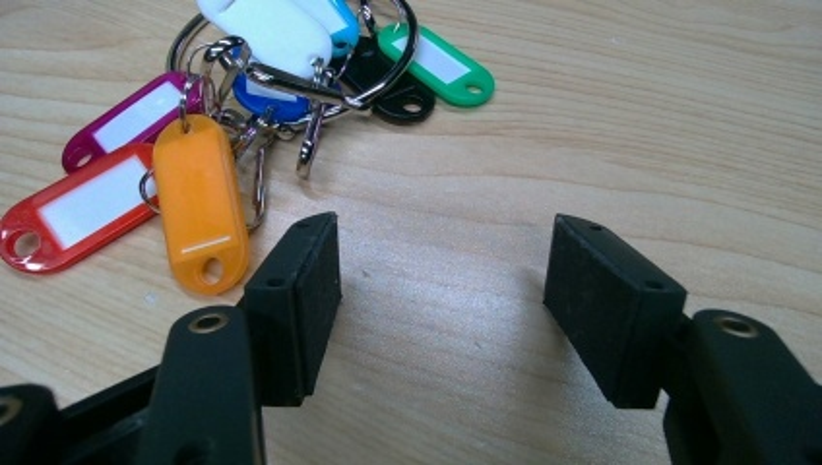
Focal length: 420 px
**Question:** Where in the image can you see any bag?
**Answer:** I don't see any bag in this image.

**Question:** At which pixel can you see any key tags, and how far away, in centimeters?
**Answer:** x=204, y=194, 10.8cm

